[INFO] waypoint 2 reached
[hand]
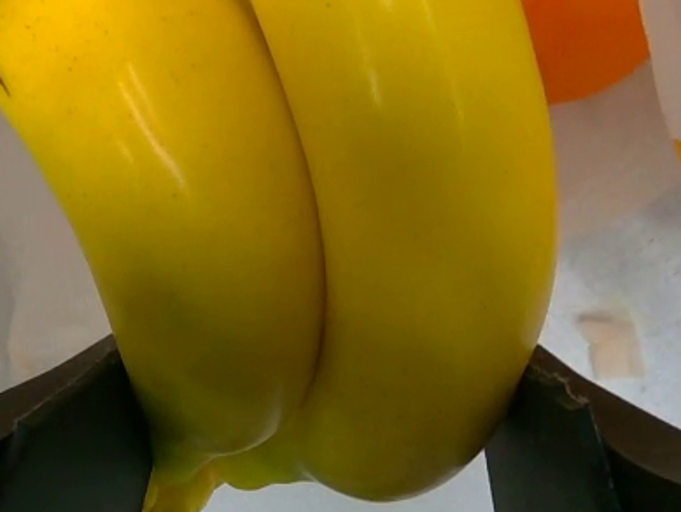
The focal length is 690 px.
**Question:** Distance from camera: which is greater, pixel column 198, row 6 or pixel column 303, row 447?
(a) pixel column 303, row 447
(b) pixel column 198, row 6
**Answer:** a

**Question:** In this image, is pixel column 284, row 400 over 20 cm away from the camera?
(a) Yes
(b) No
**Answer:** b

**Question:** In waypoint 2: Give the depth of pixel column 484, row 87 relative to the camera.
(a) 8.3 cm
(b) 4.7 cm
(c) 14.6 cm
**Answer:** a

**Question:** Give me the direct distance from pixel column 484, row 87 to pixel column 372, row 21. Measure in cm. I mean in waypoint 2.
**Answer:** 1.6 cm

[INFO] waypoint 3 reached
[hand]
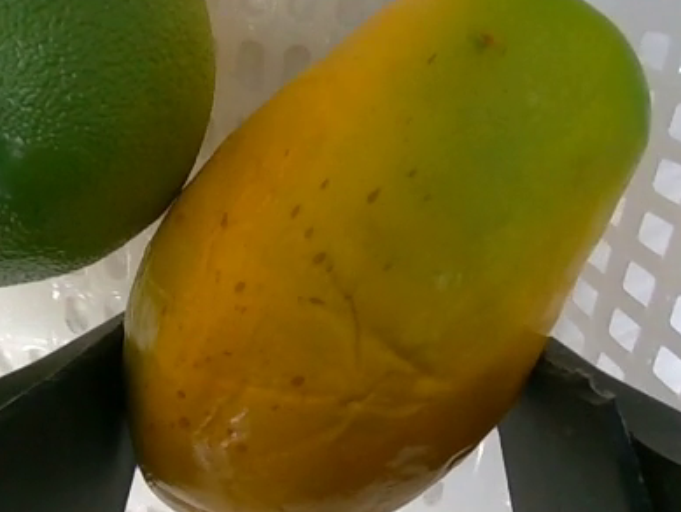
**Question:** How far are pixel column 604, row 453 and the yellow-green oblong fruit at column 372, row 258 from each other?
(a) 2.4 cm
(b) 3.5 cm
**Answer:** b

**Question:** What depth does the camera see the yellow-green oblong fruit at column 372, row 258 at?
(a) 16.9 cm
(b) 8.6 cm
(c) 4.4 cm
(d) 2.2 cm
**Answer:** b

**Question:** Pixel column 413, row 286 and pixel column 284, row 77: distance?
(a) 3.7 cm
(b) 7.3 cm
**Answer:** b

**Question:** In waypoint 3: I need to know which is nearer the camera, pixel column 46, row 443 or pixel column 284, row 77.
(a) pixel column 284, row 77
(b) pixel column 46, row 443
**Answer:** b

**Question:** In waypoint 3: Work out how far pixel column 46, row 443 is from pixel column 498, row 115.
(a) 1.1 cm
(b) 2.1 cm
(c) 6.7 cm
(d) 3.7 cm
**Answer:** c

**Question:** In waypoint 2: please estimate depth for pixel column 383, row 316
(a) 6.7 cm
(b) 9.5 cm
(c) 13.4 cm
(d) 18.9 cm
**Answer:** b

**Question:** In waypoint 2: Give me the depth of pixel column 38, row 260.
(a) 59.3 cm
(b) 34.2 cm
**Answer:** b

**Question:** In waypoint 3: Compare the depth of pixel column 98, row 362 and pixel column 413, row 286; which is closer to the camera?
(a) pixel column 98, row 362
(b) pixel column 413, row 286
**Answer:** b

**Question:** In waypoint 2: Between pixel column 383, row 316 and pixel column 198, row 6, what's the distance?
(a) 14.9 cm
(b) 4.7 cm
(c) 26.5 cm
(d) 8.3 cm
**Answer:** b

